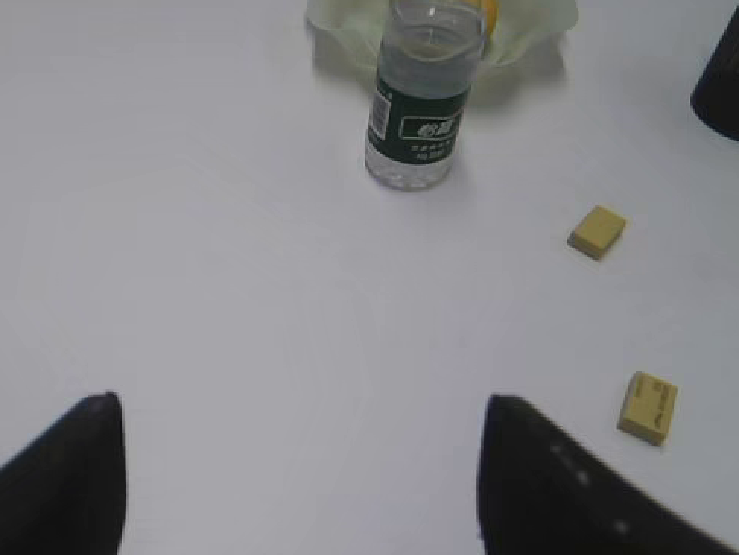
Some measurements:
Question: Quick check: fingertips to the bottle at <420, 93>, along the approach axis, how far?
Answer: 34.4 centimetres

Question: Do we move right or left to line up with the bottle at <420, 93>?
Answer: right

